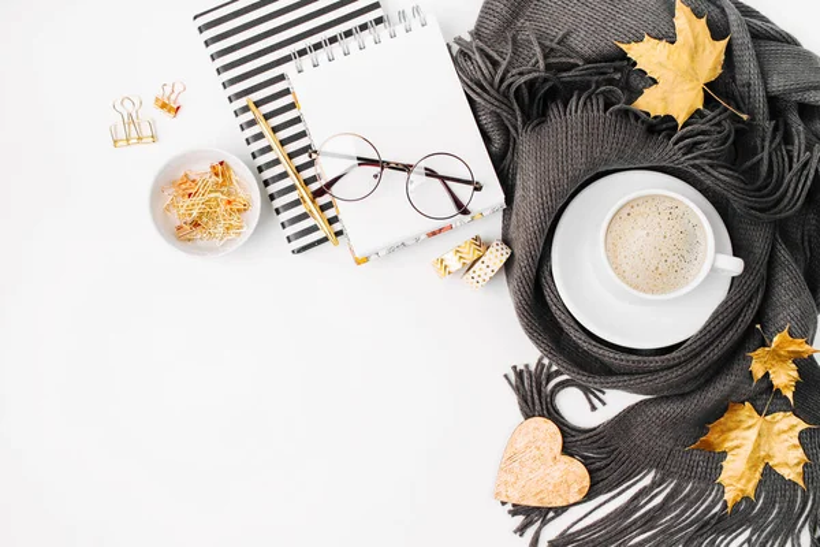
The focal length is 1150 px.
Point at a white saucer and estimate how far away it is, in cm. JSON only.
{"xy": [614, 304], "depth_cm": 94.0}
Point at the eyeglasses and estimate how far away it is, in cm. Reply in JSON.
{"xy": [368, 168], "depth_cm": 95.8}
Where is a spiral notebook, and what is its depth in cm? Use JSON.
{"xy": [394, 121], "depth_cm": 96.4}
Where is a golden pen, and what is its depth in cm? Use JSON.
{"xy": [294, 177], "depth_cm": 96.4}
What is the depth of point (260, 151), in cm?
97.4
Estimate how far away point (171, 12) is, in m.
0.997
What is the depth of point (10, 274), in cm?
100.6
